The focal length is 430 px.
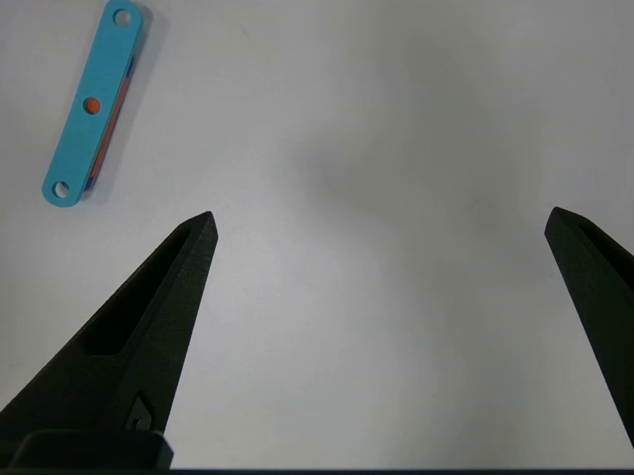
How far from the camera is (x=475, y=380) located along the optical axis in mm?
278

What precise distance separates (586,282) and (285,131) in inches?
7.67

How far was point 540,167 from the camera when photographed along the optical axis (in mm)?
263

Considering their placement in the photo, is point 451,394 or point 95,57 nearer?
point 95,57

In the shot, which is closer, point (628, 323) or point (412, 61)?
point (628, 323)

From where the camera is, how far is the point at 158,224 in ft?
0.876

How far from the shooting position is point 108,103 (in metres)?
0.248

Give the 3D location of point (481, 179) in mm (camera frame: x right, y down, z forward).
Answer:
(103, -37, 264)

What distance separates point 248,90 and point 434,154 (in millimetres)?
118

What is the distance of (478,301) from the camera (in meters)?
0.272

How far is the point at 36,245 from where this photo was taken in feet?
0.882

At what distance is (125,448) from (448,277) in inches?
9.28

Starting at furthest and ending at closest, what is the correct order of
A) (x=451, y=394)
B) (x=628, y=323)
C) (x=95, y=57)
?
(x=451, y=394) → (x=95, y=57) → (x=628, y=323)

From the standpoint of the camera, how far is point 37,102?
0.849ft

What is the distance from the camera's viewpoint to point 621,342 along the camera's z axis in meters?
0.088

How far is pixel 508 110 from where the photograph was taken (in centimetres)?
26.0

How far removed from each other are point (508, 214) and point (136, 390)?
24.6 centimetres

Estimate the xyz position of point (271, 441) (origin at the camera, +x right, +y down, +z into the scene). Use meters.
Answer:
(-0.029, 0.134, 0.283)

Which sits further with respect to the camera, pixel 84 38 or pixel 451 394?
pixel 451 394

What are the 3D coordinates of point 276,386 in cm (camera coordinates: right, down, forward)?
(-2.6, 9.6, 27.8)

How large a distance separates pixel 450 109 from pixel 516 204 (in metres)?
0.073

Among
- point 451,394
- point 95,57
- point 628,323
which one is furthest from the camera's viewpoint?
point 451,394

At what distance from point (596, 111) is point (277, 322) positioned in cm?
24.3
